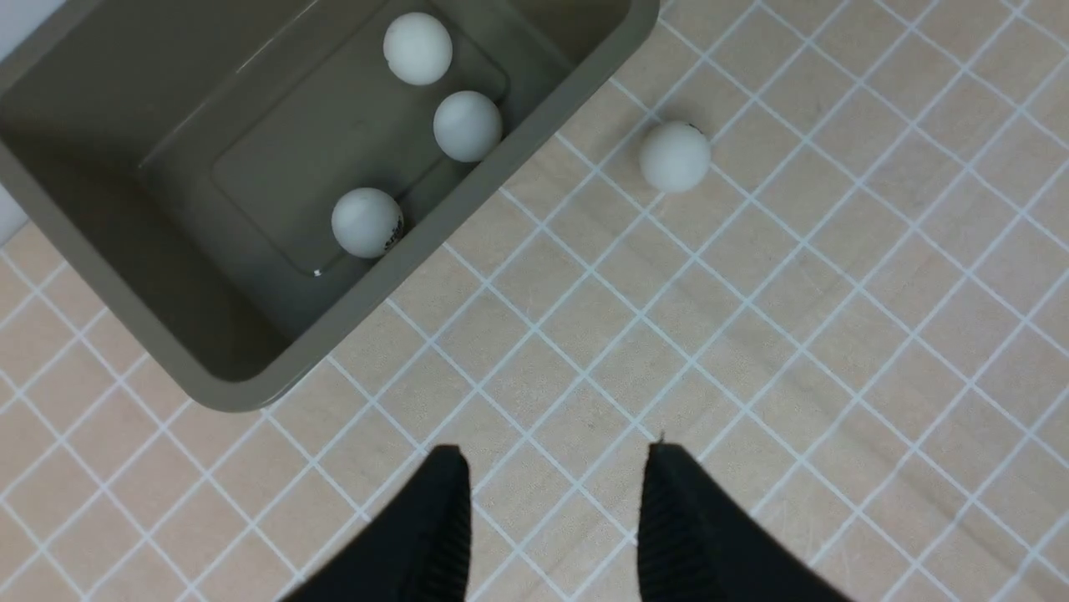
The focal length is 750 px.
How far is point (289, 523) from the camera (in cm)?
43.1
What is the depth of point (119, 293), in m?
0.366
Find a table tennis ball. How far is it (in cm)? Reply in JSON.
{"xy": [673, 153], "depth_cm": 42.1}
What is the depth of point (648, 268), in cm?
44.4
